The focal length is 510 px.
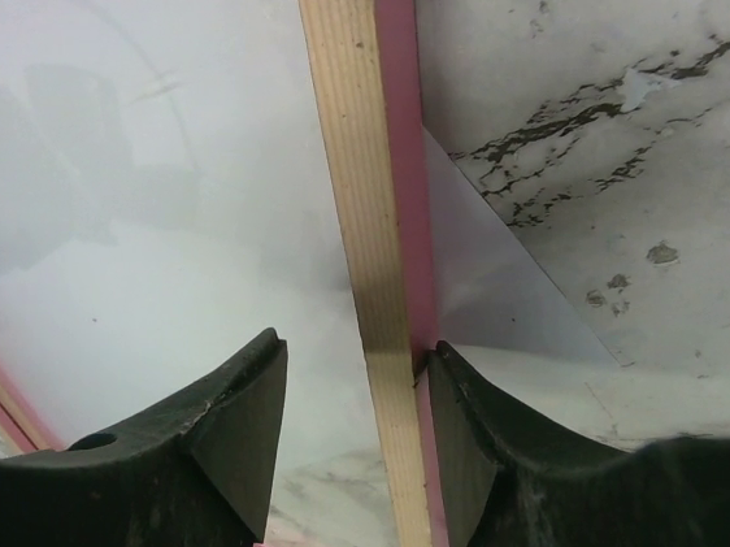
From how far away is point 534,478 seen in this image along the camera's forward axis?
53mm

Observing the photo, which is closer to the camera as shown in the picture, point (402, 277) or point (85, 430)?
point (402, 277)

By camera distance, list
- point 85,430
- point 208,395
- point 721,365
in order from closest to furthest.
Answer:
point 208,395 → point 721,365 → point 85,430

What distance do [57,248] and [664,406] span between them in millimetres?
238

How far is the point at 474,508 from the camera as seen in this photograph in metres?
0.08

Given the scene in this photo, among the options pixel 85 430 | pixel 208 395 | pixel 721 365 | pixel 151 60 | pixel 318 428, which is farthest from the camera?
pixel 85 430

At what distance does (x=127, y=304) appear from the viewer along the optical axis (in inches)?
8.85

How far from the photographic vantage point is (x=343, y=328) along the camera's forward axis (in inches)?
6.79

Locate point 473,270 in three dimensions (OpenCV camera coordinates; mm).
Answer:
(29, -1, 137)

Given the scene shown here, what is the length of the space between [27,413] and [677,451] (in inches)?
17.17

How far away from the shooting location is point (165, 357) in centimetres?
23.8

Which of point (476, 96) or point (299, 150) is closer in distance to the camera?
point (476, 96)

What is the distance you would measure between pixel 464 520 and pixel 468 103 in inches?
3.36

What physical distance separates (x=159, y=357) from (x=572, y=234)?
0.20 m

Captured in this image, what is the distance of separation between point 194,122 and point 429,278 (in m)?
0.08

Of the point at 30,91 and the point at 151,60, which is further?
the point at 30,91

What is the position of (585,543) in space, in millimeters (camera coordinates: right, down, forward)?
(22, 27, 49)

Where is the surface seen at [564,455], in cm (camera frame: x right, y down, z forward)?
(2.7, 2.5, 6.7)

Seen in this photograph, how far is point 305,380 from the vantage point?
201 millimetres

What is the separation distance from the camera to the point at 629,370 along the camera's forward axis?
13.3 centimetres

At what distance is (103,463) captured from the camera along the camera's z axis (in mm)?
61

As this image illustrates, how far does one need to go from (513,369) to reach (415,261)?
0.164 ft

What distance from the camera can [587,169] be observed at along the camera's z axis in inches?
4.31
